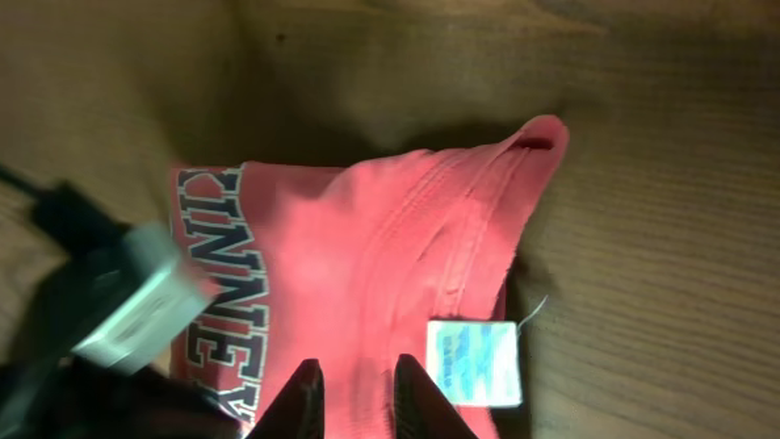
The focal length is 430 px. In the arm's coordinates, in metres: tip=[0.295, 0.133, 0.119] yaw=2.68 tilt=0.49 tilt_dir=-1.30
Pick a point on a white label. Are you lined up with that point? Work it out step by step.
White label: at (472, 347)
Going straight down, the gripper lands at: (424, 309)
Gap right in the image ≈ 0.020 m
Gap up in the image ≈ -0.013 m
Image right, in the arm's axes = (cos(yaw), sin(yaw)) = (cos(2.68), sin(2.68)) = (-0.895, 0.445)
Image up, in the arm's axes = (-sin(yaw), cos(yaw)) = (-0.445, -0.895)
Move = gap right × image right + gap up × image up = 0.020 × (-0.895, 0.445) + (-0.013) × (-0.445, -0.895) = (-0.012, 0.021) m
New position = tip + move = (0.295, 0.133) + (-0.012, 0.021) = (0.283, 0.154) m
Distance to move = √((-0.012)² + 0.021²) = 0.024 m
Lined up (within 0.02 m)? 0.024 ≥ 0.02, so no
